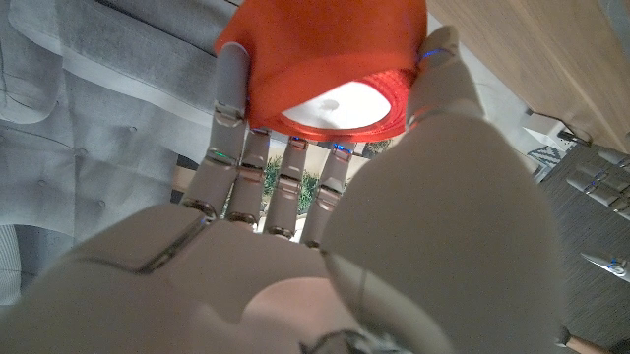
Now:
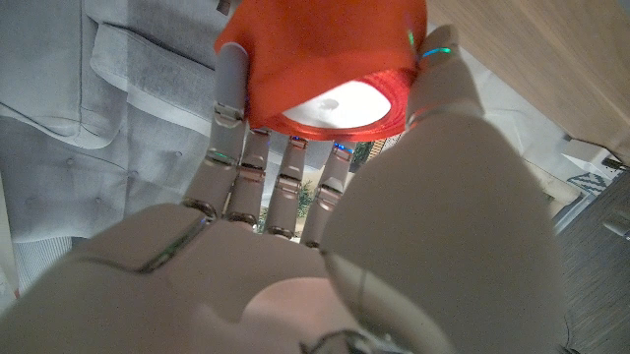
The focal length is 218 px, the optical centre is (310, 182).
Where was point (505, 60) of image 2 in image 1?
[473, 29]
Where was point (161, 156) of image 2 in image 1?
[113, 132]
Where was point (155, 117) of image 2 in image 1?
[99, 86]
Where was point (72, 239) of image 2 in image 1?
[15, 227]
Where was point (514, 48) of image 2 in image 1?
[481, 15]
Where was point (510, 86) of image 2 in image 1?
[478, 58]
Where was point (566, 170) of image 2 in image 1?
[527, 144]
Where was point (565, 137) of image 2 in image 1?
[527, 111]
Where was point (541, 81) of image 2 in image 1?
[506, 51]
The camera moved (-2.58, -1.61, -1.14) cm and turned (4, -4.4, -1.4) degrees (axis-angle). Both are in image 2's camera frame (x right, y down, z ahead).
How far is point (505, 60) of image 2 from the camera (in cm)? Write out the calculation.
In image 1: (473, 29)
Lens distortion: small, but non-square pixels can throw off triangulation
Depth by eye ≈ 41.9 cm
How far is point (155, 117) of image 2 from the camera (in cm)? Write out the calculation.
In image 1: (99, 86)
Lens distortion: small, but non-square pixels can throw off triangulation
Depth by eye ≈ 41.7 cm
